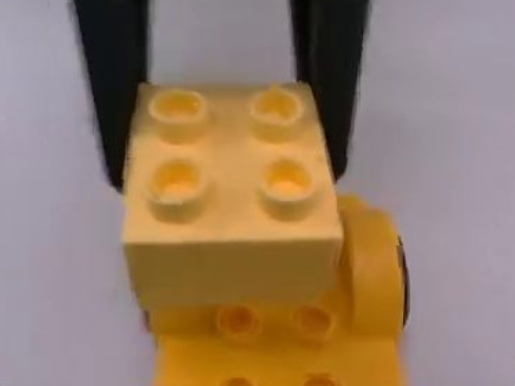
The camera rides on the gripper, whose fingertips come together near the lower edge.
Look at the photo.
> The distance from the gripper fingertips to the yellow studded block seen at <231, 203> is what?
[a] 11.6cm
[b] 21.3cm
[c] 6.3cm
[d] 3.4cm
d
